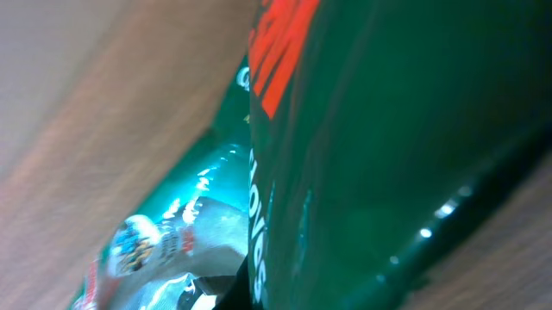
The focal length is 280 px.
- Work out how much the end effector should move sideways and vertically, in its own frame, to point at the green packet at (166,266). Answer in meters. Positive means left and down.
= (0.049, 0.028)
